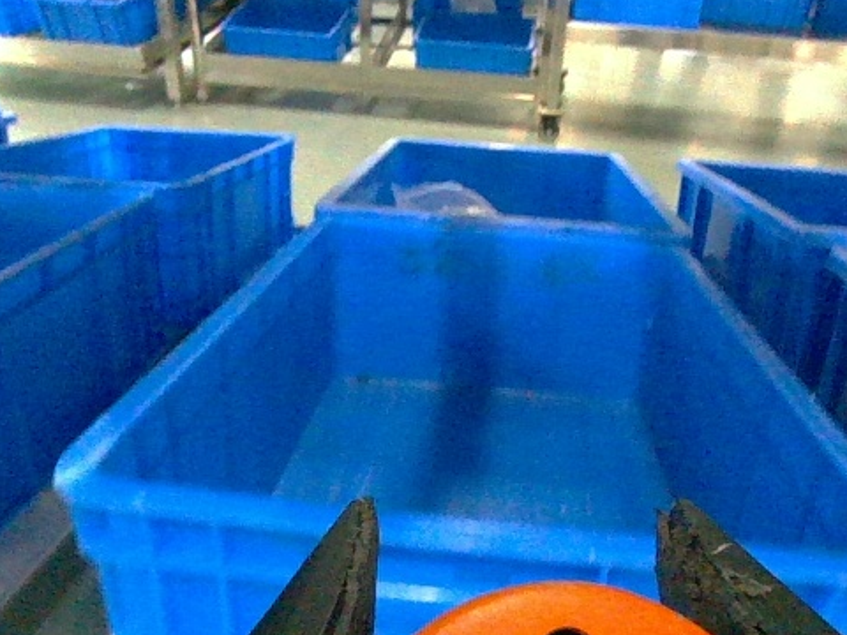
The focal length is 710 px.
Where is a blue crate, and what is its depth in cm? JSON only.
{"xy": [487, 422], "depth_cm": 64.4}
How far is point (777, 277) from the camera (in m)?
0.715
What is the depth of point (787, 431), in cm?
35.1
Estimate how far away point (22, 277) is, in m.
0.469
